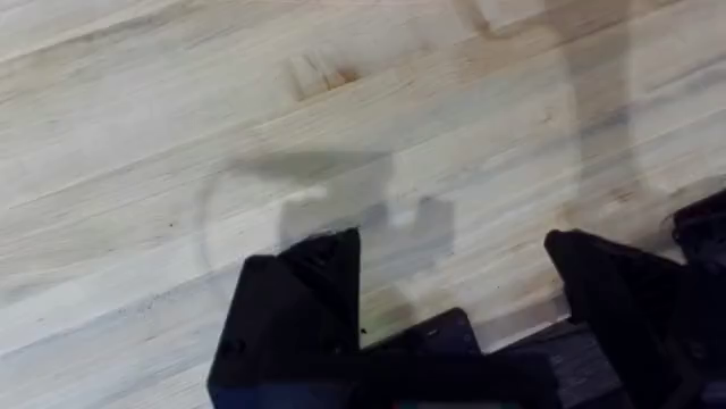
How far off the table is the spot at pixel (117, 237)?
0.0 centimeters

